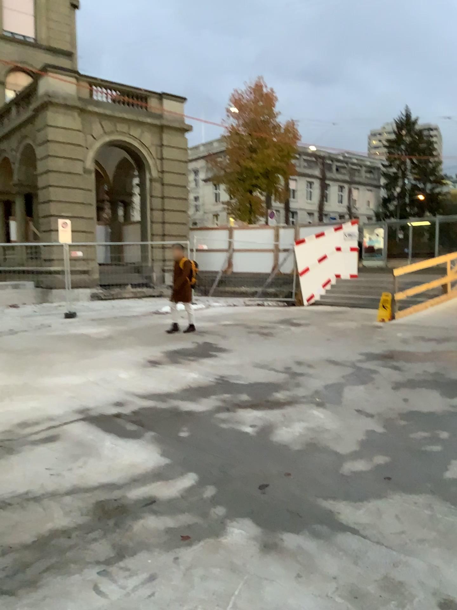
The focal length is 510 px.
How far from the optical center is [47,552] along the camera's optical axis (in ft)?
8.59

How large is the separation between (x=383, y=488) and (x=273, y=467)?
0.76 metres

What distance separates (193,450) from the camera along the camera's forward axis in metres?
3.93

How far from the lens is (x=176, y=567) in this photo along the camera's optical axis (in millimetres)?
2467

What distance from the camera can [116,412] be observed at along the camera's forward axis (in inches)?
195

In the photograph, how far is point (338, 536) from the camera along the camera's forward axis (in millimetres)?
2672

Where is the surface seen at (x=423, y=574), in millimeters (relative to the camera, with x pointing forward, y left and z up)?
(2346, -910, -1278)

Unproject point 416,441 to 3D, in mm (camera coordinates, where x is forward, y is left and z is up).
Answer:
(3990, -1491, -1123)

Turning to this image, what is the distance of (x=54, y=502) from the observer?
3143 mm

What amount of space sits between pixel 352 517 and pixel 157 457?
1.56 metres

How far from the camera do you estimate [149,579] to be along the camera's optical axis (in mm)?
2389

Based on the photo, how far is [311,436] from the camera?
13.7ft

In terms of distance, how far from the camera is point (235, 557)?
99.6 inches

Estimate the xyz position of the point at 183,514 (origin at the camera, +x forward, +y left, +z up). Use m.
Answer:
(2.94, 0.26, -1.26)
